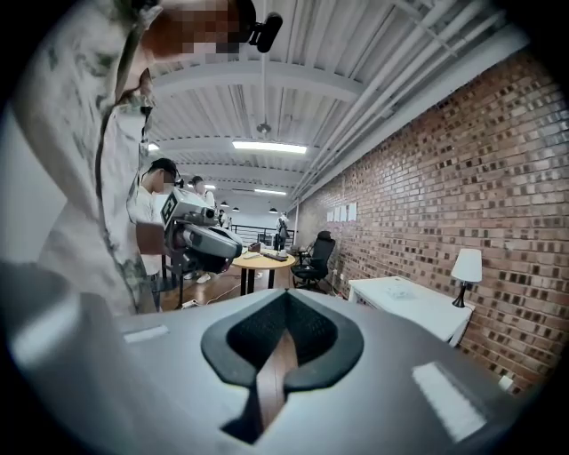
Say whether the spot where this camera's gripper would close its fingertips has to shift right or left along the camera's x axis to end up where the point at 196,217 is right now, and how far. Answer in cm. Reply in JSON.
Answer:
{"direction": "left", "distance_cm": 15.4}

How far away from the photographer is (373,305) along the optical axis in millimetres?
689

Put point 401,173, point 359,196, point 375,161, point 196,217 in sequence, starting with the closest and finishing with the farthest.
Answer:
point 196,217
point 401,173
point 375,161
point 359,196

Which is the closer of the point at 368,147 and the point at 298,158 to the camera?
the point at 368,147

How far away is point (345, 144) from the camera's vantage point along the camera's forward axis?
6.235 feet

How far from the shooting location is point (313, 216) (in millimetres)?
4264

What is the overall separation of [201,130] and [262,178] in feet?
7.751

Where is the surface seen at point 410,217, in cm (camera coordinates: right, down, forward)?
(118.7, -7.0, 102.1)

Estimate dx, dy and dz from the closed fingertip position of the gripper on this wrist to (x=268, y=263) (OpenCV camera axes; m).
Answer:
(-0.189, 0.370, 1.306)

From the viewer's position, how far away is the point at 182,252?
0.194 meters

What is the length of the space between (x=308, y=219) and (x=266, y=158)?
98.04 inches

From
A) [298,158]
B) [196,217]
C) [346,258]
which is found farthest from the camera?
[298,158]

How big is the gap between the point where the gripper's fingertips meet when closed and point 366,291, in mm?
1016

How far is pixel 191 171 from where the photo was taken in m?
4.046

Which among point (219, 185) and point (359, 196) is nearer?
point (359, 196)

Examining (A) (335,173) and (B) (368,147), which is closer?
(B) (368,147)

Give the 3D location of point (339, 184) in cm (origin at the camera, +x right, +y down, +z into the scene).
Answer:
(108.4, -83.6, 262.1)

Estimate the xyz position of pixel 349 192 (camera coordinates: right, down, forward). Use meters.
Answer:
(1.103, -0.566, 2.194)

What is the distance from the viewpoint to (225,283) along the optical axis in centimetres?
225.6

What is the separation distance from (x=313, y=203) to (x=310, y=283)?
2.665 metres

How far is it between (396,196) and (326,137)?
189.9cm

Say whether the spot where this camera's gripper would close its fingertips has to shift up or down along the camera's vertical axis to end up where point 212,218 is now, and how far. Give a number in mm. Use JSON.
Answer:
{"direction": "up", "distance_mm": 65}

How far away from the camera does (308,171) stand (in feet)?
10.462

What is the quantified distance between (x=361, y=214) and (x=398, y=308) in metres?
1.499

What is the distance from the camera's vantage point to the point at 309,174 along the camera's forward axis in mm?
3595

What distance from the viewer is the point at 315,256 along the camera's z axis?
2.425m

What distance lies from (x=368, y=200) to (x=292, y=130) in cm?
189.4
